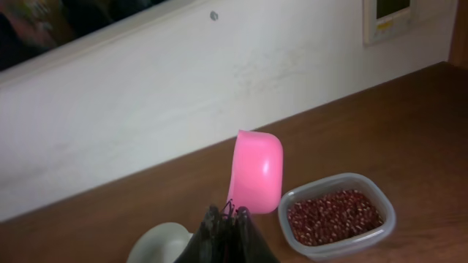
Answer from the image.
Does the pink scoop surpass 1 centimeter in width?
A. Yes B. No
A.
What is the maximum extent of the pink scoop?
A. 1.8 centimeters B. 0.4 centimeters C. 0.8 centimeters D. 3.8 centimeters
D.
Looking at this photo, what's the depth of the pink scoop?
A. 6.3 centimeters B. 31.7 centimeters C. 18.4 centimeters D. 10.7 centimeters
D.
